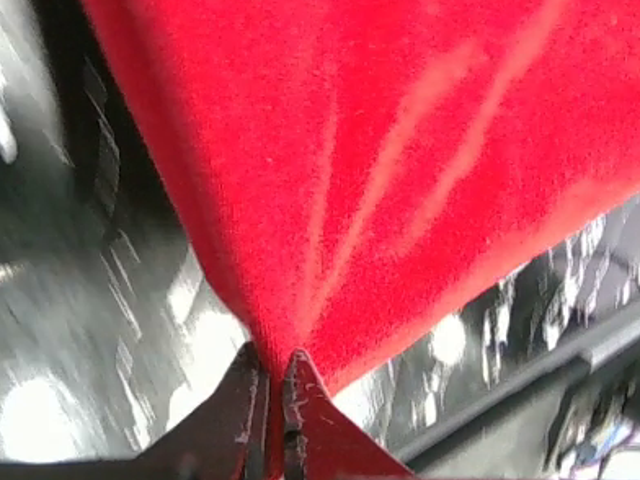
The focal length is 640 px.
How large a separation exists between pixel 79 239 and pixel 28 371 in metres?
0.037

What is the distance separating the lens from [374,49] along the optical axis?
16.9 cm

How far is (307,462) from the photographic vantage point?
0.254 ft

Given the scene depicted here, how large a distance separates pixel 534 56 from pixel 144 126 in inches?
5.09

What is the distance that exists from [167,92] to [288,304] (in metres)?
0.052

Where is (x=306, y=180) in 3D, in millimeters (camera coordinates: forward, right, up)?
(154, -4, 14)

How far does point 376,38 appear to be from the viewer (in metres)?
0.169

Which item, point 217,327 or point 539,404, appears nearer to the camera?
point 217,327

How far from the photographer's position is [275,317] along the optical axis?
5.40 inches

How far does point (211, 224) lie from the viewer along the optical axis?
5.35 inches

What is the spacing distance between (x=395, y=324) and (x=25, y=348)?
9.7 cm

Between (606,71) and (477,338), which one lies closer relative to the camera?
(606,71)

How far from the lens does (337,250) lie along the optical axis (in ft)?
0.524

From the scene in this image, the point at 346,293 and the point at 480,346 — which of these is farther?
the point at 480,346

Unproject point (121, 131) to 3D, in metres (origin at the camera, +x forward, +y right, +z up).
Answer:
(0.147, -0.046, 0.025)

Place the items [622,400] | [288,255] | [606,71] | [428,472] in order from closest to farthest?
[428,472] → [288,255] → [606,71] → [622,400]

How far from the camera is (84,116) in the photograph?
0.140 meters

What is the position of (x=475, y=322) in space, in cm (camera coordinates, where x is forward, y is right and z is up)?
(30.6, 7.4, -4.0)

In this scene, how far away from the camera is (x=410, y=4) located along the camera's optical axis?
0.173 metres

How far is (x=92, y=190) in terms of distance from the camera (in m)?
0.148

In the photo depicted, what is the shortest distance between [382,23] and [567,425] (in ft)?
1.169

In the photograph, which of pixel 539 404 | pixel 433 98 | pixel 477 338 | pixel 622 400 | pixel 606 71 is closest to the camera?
pixel 433 98
